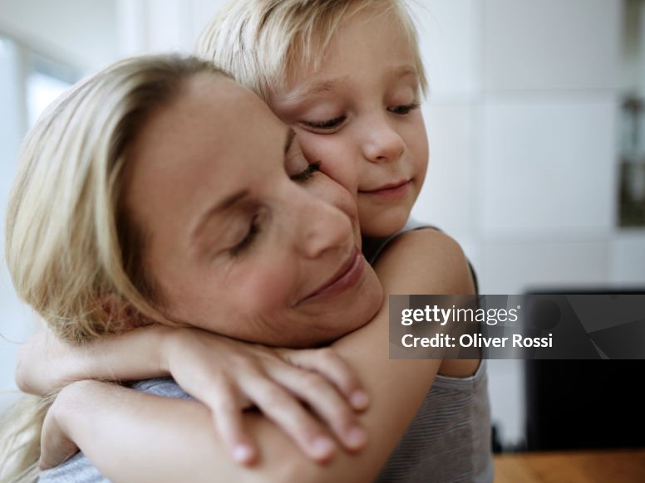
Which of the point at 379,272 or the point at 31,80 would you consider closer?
the point at 379,272

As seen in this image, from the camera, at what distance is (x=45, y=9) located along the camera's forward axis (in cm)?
219

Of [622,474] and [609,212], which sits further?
[609,212]

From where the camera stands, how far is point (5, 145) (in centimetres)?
198

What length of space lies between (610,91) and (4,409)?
5.29 ft

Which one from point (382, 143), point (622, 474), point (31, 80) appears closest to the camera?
point (382, 143)

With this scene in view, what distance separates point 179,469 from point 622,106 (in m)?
1.63

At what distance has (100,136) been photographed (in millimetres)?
314

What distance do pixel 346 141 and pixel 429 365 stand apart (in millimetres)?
185

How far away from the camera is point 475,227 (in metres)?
1.54

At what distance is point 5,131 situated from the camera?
196cm

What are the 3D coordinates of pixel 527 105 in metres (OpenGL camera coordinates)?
(0.58, 0.38, -1.52)

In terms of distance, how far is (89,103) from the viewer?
13.1 inches

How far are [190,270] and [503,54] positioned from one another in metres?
1.40

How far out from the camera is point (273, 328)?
354 mm

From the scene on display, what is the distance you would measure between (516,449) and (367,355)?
2.46 ft

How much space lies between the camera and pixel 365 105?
16.9 inches

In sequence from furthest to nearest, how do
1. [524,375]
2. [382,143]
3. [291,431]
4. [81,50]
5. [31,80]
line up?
[81,50]
[31,80]
[524,375]
[382,143]
[291,431]

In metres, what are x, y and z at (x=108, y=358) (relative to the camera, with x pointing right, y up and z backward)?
(-0.16, -0.09, -0.40)

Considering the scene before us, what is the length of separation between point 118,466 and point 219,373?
0.26 feet

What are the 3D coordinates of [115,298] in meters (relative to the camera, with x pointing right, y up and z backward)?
(-0.14, -0.04, -0.37)

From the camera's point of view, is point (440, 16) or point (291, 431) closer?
point (291, 431)

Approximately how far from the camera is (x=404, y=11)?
50cm
